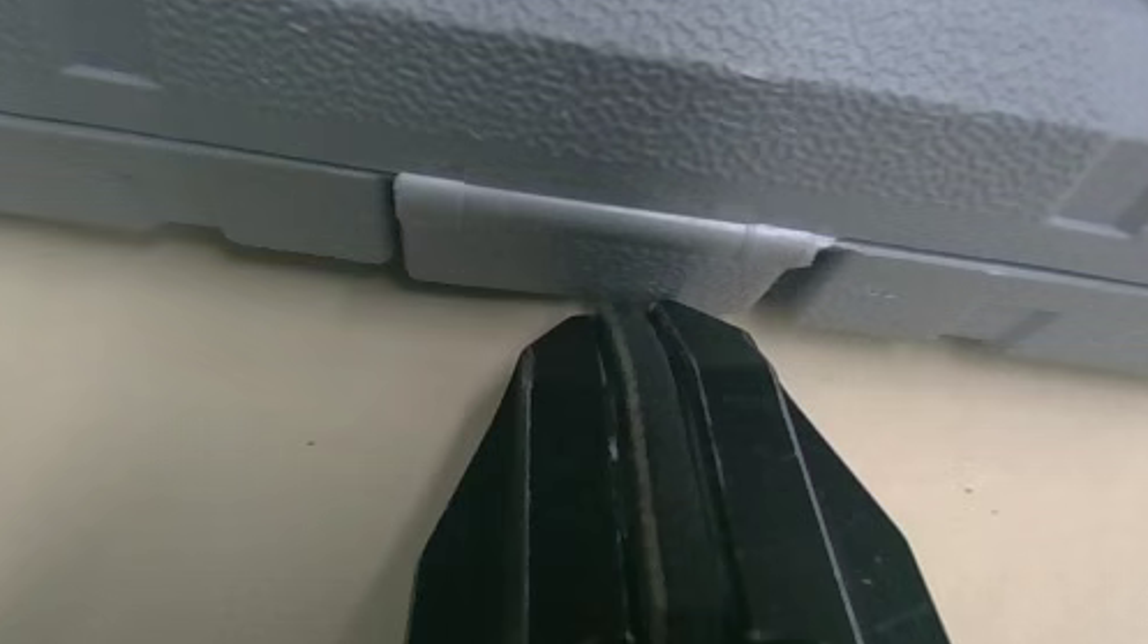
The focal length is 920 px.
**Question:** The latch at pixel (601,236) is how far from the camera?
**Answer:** 8.0 centimeters.

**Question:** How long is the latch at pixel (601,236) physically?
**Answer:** 3.5 centimeters.

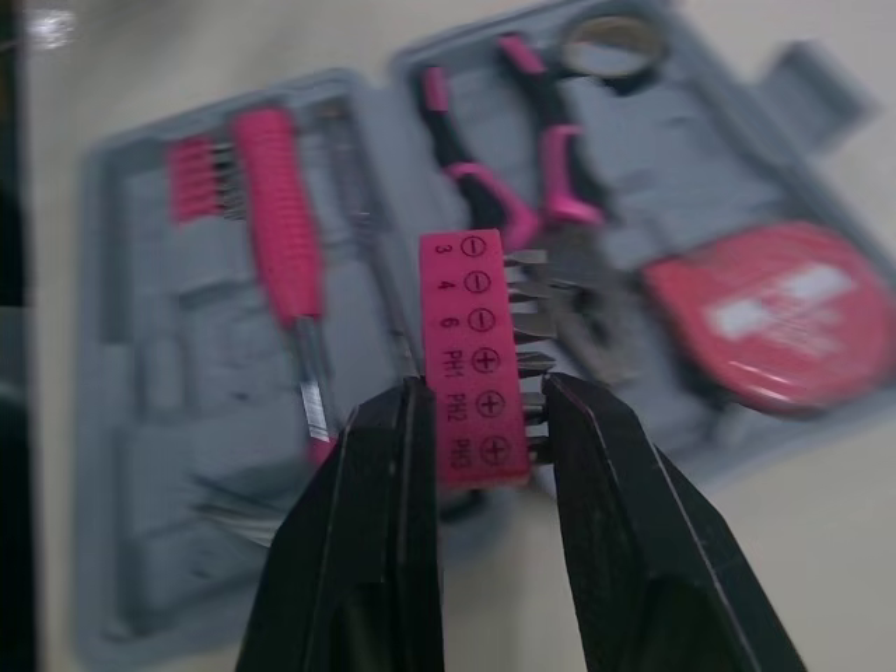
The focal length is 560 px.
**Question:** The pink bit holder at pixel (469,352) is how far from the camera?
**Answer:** 9.9 centimeters.

